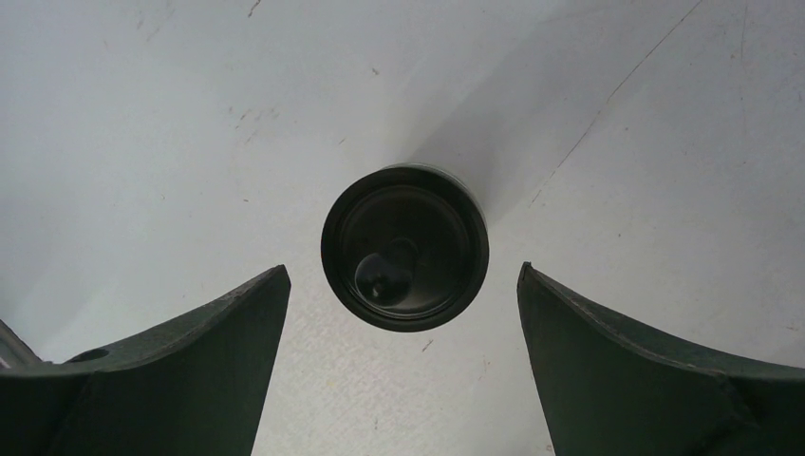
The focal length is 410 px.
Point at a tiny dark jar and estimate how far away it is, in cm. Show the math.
Position in the image: (403, 237)
Opposite edges: (324, 269), (485, 229)
Apparent size = √((485 - 324)² + (269 - 229)²) = 166 px
Physical size ≈ 6.1 cm
Depth = focal length · physical size / apparent size = 410 · 6.1 / 166 = 15.1 cm
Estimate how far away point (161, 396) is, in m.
0.070
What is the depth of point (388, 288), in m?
0.112
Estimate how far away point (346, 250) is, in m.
0.149
